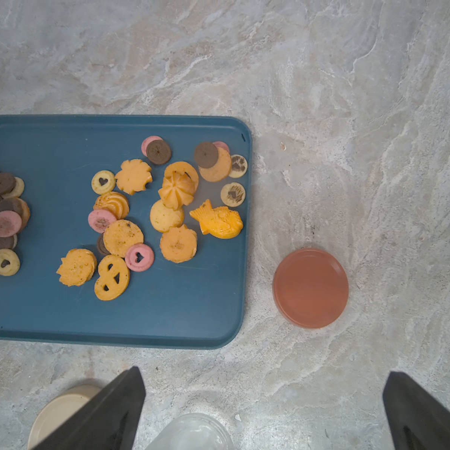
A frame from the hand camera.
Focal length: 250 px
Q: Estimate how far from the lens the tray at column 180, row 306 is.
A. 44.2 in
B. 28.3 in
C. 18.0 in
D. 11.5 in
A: D.
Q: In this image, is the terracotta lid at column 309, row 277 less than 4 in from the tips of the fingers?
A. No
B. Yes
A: A.
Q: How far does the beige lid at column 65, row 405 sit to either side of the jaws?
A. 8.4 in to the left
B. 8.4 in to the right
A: A.
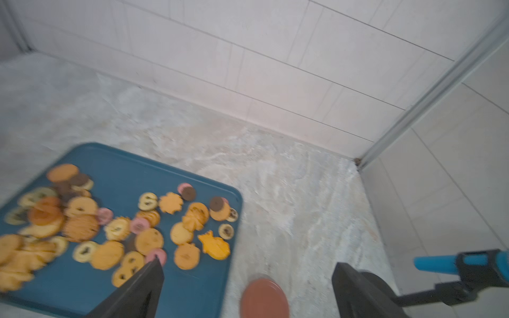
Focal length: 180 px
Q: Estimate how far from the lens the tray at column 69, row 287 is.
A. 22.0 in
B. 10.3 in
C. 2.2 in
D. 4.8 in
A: B.
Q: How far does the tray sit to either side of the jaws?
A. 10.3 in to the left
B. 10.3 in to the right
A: A.
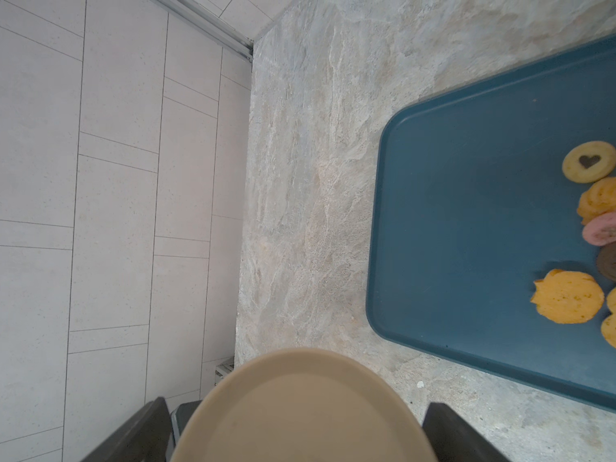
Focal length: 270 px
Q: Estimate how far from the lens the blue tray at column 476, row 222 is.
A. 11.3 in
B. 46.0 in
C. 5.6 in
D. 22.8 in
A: A.
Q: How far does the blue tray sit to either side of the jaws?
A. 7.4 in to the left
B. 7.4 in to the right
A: B.
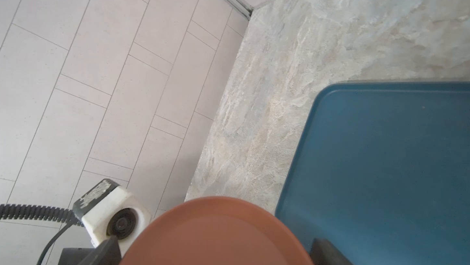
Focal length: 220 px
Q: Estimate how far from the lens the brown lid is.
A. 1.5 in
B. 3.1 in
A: B.
